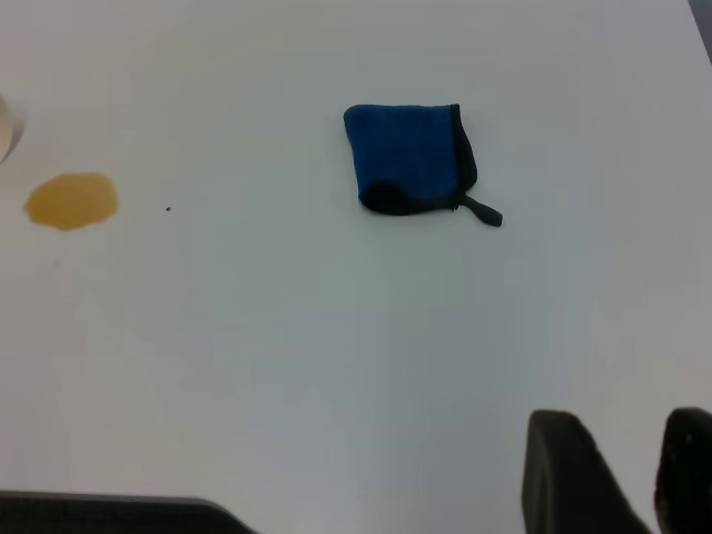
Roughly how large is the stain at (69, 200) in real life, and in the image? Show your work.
Physical size ≈ 7.4 cm
Edge pixels: (28, 213), (113, 188)
Apparent size = √((113 - 28)² + (213 - 188)²) = 89 px
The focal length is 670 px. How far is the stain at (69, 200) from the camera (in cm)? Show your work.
Depth = focal length × physical size / apparent size = 670 × 7.4 / 89 = 55.7 cm
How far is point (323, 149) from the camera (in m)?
0.630
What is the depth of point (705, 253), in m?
0.571
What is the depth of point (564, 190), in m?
0.605
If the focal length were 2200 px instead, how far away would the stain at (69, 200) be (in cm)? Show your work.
Depth = focal length × physical size / apparent size = 2200 × 7.4 / 89 = 182.9 cm
